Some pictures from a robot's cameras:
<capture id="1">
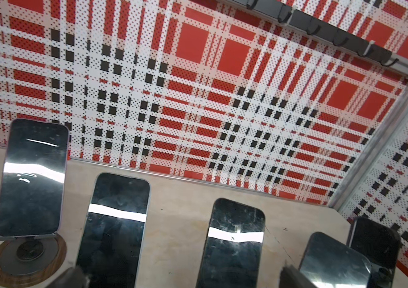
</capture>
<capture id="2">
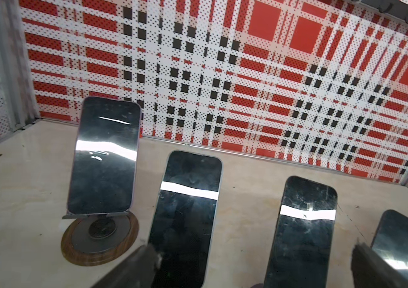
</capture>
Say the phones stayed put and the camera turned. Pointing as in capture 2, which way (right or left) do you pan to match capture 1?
Right
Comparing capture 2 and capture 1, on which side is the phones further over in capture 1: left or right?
Left
